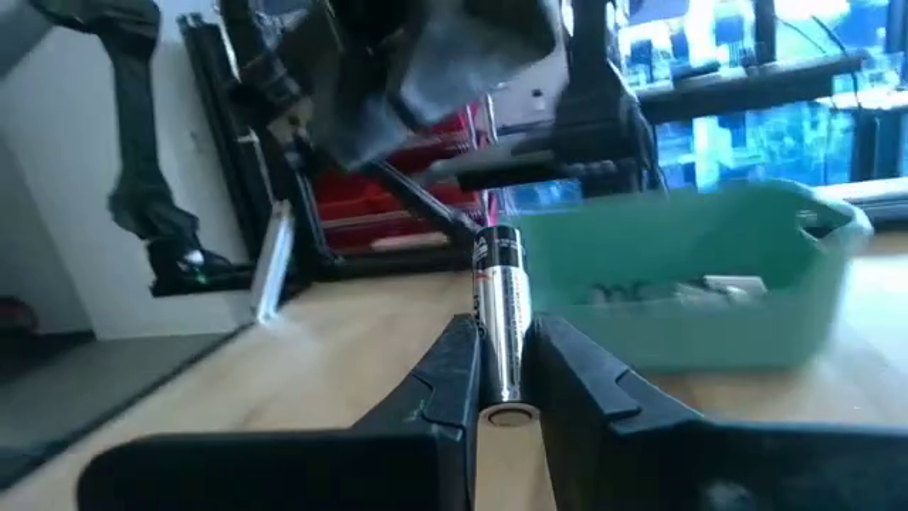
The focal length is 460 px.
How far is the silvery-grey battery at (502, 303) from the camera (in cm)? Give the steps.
Actual size: about 4.4 cm
Opposite edges: (498, 226), (509, 424)
Size in pixels = sqrt((509 - 498)^2 + (424 - 226)^2) = 198 px
Depth = focal length * actual size / size in pixels = 460 * 4.4 / 198 = 10.2 cm
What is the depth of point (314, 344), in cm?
40.2
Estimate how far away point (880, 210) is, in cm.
40.4
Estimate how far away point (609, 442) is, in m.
0.059
